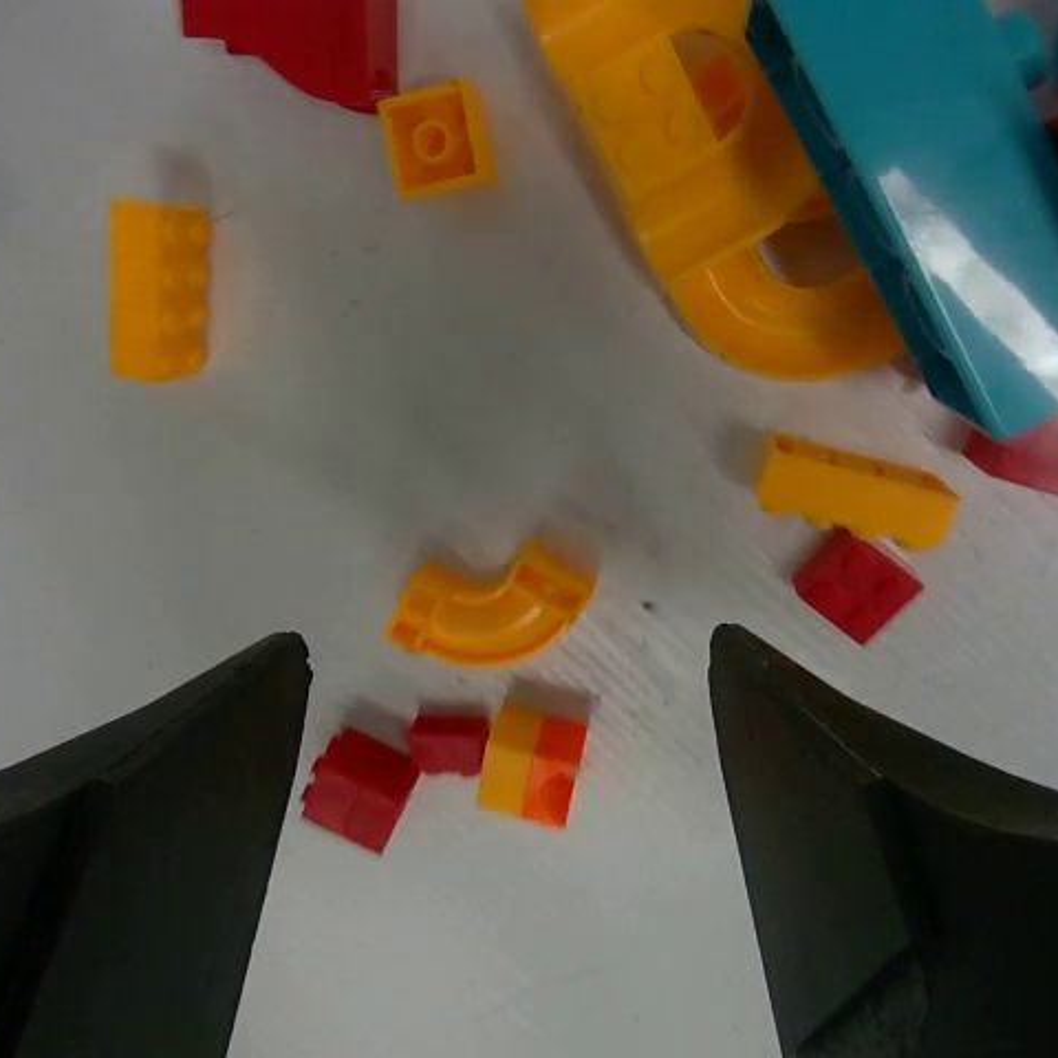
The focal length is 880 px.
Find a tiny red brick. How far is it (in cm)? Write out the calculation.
Position in the image: (441, 739)
Edges: (446, 771), (449, 714)
Size in the image = sqrt((449 - 446)**2 + (771 - 714)**2) = 57 px
Real size ~ 1.2 cm
Distance from the camera = focal length * real size / size in the image = 880 * 1.2 / 57 = 18.5 cm
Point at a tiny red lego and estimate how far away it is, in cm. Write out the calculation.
Position in the image: (849, 583)
Edges: (819, 551), (894, 617)
Size in the image = sqrt((894 - 819)**2 + (617 - 551)**2) = 100 px
Real size ~ 1.8 cm
Distance from the camera = focal length * real size / size in the image = 880 * 1.8 / 100 = 15.8 cm
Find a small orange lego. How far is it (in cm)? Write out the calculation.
Position in the image: (433, 126)
Edges: (426, 90), (449, 190)
Size in the image = sqrt((449 - 426)**2 + (190 - 90)**2) = 103 px
Real size ~ 1.6 cm
Distance from the camera = focal length * real size / size in the image = 880 * 1.6 / 103 = 13.7 cm
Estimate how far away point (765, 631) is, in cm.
17.1
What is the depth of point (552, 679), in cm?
18.3
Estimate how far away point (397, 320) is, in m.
0.164
